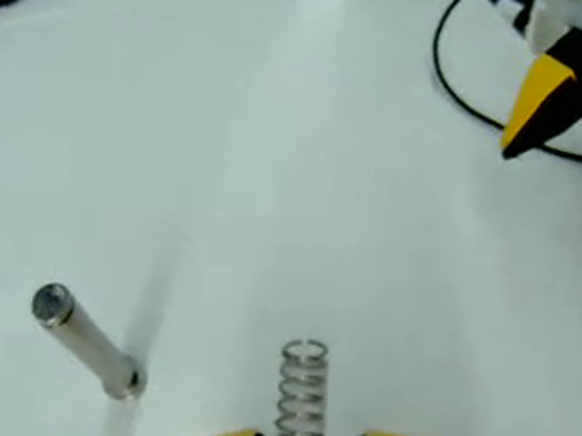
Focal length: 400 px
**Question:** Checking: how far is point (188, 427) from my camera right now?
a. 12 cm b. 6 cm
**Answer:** a. 12 cm

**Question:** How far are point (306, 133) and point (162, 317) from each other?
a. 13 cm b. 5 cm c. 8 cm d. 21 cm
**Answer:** a. 13 cm

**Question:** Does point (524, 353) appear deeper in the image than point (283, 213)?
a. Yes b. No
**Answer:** b. No

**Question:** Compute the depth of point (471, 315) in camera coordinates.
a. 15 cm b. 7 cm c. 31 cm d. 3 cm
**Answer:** a. 15 cm

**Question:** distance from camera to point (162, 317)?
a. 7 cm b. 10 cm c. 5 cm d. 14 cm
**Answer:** d. 14 cm

